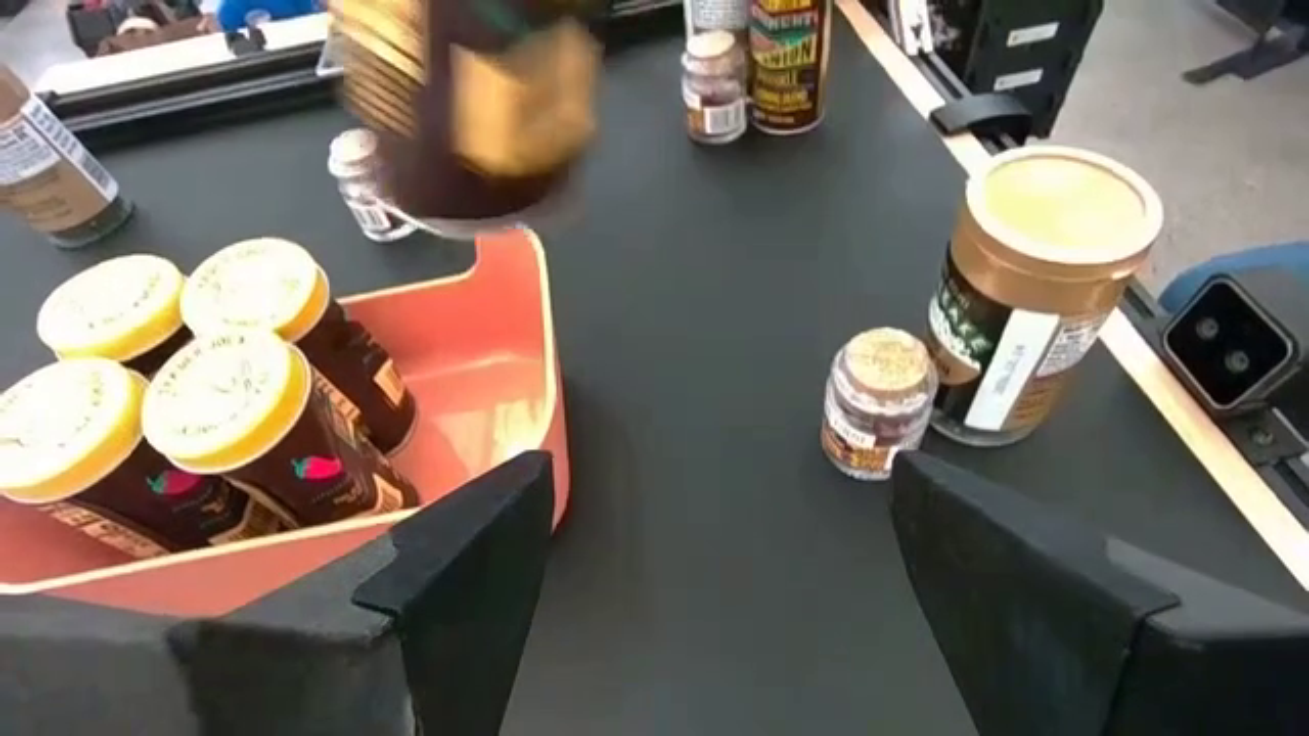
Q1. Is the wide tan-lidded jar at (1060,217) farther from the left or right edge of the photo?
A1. left

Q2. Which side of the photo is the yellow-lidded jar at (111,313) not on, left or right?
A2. right

